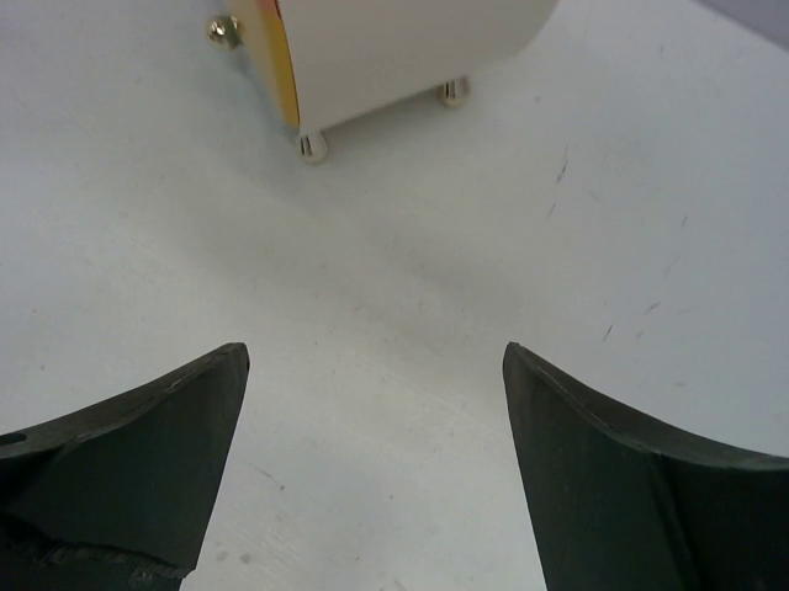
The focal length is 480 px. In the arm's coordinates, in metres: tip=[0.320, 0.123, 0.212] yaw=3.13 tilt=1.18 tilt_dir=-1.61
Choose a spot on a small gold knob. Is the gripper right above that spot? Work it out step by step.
Small gold knob: at (223, 31)
Going straight down, the gripper lands at: (368, 407)
Offset right in the picture ≈ -0.105 m
Offset up in the picture ≈ 0.245 m
Picture right, in the arm's axes = (cos(yaw), sin(yaw)) = (cos(3.13), sin(3.13)) = (-1.000, 0.012)
Picture up, in the arm's axes = (-sin(yaw), cos(yaw)) = (-0.012, -1.000)
Move = offset right × picture right + offset up × picture up = -0.105 × (-1.000, 0.012) + 0.245 × (-0.012, -1.000) = (0.102, -0.246) m
New position = tip + move = (0.320, 0.123) + (0.102, -0.246) = (0.422, -0.123) m
Distance to move = √(0.102² + (-0.246)²) = 0.266 m
Lined up (within 0.02 m)? 0.266 ≥ 0.02, so no
